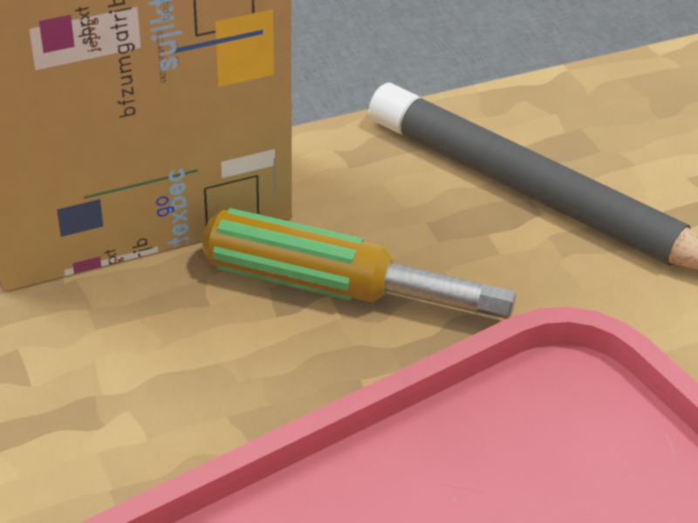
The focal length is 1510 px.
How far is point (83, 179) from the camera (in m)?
0.45
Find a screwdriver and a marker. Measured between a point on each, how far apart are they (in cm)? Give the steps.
Screwdriver: at (335, 264), depth: about 45.3 cm
Marker: at (537, 176), depth: about 49.1 cm
Gap in the image plane: about 7.1 cm
Depth gap = 49.1 - 45.3 = 3.8 cm
Total distance = sqrt(gap in the image plane^2 + depth gap^2) = sqrt(7.1^2 + 3.8^2) = 8.1 cm
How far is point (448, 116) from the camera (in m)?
0.51
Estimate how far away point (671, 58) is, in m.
0.56
